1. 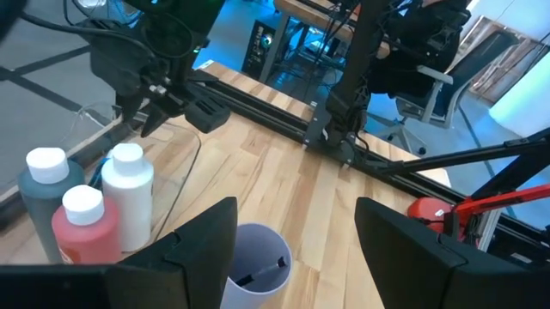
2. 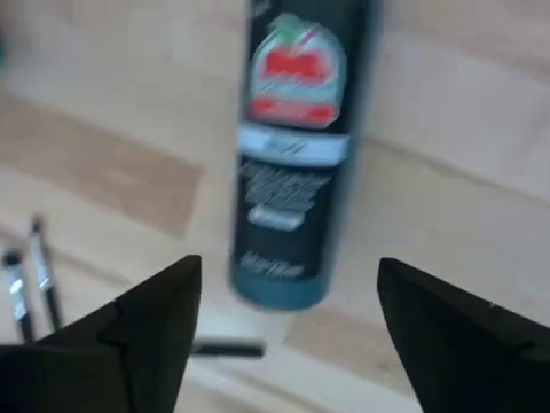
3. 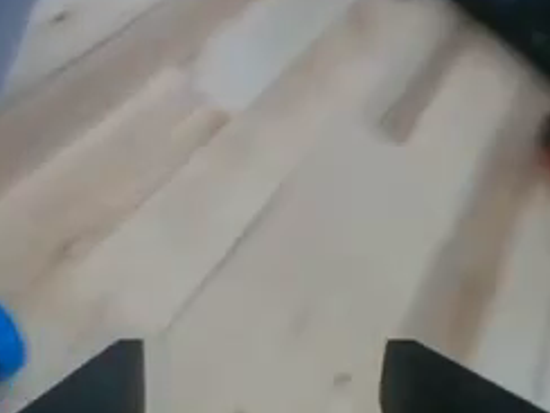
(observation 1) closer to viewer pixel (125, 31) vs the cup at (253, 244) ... pixel (125, 31)
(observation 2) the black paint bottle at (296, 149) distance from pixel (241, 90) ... 59 mm
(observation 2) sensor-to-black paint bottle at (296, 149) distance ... 131 mm
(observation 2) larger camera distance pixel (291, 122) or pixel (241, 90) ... pixel (241, 90)
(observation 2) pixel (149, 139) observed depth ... 191 mm
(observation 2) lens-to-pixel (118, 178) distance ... 204 mm
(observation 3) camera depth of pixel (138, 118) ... 367 mm
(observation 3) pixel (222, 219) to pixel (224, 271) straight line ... 30 mm
